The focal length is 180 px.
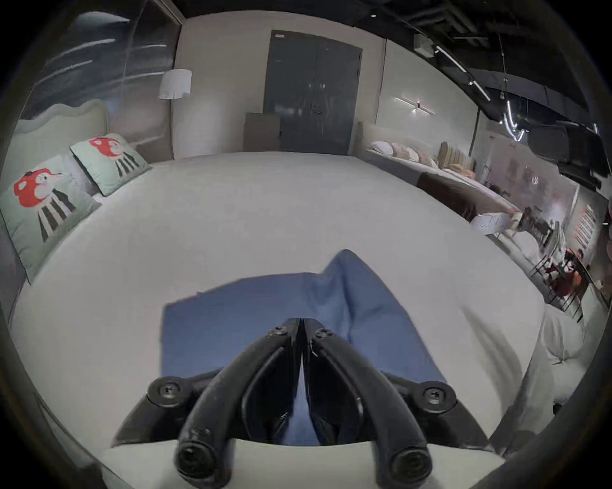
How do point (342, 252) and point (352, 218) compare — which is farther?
point (352, 218)

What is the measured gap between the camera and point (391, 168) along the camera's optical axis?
6.693ft

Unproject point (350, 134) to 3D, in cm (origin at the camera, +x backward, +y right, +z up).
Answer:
(-262.2, 72.5, 183.1)

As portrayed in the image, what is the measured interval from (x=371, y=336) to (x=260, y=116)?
2.019 m

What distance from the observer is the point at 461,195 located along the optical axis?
3.829ft

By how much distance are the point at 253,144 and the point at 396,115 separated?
2.706 meters

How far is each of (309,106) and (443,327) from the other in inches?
117.00

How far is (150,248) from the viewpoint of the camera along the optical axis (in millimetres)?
238

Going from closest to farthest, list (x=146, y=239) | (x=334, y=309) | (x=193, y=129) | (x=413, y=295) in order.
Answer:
(x=334, y=309) < (x=413, y=295) < (x=146, y=239) < (x=193, y=129)

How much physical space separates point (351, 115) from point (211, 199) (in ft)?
9.786

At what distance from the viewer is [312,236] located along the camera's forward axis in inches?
12.33

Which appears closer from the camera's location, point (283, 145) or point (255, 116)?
point (255, 116)

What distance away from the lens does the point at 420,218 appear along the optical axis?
0.448 m

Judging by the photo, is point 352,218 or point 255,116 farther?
point 255,116

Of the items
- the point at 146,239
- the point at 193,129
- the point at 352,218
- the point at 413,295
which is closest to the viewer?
the point at 413,295

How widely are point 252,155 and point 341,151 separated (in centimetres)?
230.2

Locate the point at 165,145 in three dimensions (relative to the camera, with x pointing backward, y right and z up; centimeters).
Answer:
(-164.9, -184.3, 129.6)

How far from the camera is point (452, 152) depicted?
3.111m

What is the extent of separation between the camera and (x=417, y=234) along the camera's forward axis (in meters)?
0.367

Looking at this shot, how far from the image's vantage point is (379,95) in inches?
88.16

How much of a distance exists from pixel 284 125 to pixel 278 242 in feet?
8.788

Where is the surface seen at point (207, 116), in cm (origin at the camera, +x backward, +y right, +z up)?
(-184.1, -135.9, 175.0)

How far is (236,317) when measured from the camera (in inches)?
6.61
